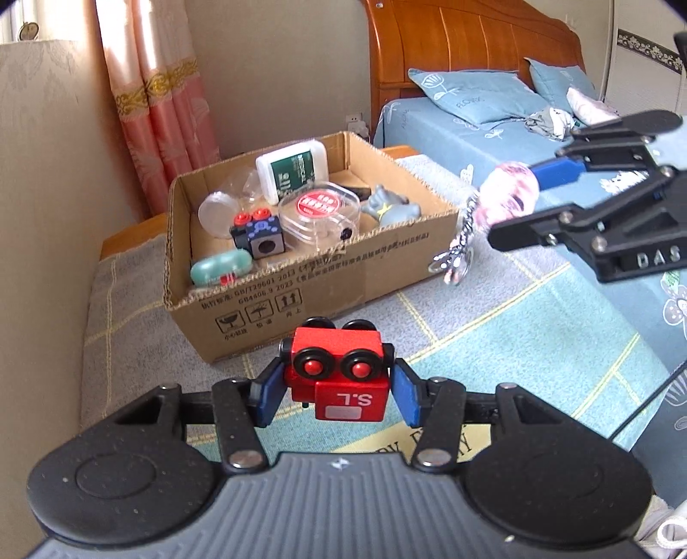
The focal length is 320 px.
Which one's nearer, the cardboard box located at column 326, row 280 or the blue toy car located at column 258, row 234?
Looks like the cardboard box.
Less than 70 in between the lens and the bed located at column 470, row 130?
Yes.
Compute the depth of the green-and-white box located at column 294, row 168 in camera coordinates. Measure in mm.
The green-and-white box located at column 294, row 168 sits about 378 mm away.
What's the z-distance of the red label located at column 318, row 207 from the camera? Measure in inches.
12.3 in or so.
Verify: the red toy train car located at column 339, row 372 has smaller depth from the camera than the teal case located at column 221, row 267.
Yes.
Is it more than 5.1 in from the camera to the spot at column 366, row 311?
Yes.
